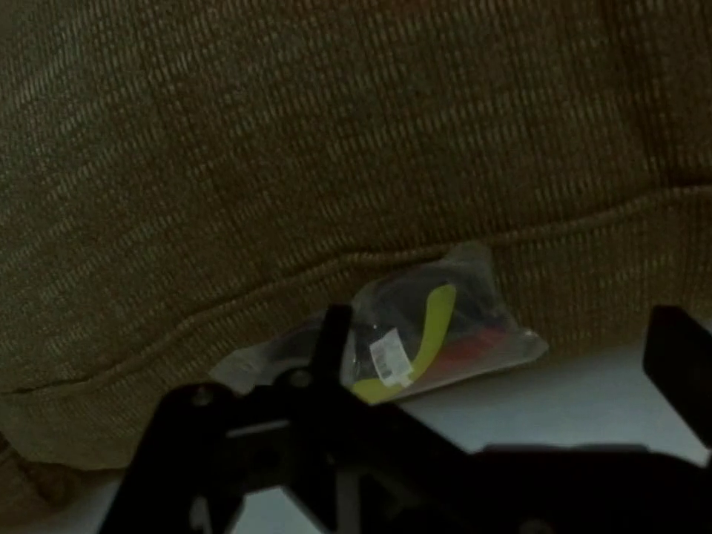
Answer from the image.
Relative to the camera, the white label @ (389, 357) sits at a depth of 0.255 metres.
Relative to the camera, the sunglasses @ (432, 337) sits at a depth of 0.245 metres.
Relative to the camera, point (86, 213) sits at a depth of 0.259 metres.
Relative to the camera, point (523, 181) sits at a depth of 0.222 metres.
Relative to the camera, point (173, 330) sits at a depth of 0.277 metres.
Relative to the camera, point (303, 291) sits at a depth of 0.264 metres.
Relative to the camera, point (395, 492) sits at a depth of 0.082 metres.
